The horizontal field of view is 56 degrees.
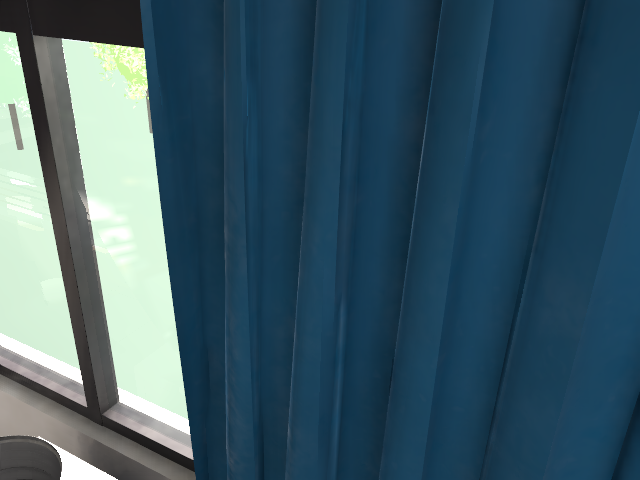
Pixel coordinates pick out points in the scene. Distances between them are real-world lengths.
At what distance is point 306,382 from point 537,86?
546mm

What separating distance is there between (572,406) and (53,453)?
1.09m

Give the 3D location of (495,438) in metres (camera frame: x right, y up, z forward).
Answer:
(0.251, -0.284, 0.854)

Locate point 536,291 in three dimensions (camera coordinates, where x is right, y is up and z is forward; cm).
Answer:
(26.6, -6.3, 73.5)

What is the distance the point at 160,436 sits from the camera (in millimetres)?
1693

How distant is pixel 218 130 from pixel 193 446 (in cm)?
68.8

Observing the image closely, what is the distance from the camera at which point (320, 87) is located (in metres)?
0.75

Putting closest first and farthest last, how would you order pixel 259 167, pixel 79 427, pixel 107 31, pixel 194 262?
pixel 259 167
pixel 194 262
pixel 107 31
pixel 79 427

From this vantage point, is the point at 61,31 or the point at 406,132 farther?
the point at 61,31

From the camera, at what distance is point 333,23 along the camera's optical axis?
70.3 centimetres

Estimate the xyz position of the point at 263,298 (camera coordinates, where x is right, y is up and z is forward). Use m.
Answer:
(-0.093, -0.097, 0.986)

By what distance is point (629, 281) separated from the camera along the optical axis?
67.6 cm

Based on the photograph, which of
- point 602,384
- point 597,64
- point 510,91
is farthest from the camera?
point 602,384

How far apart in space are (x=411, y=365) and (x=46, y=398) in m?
1.47

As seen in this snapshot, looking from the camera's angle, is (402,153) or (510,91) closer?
(510,91)

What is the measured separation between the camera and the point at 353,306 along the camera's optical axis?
3.020 feet

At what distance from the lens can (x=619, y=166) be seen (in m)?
0.60

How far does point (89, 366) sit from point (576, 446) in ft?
4.42

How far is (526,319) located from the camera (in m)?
0.76

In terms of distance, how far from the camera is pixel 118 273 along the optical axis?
22.57 m

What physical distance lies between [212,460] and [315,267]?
27.29 inches

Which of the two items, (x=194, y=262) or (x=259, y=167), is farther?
(x=194, y=262)

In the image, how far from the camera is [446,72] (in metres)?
0.69
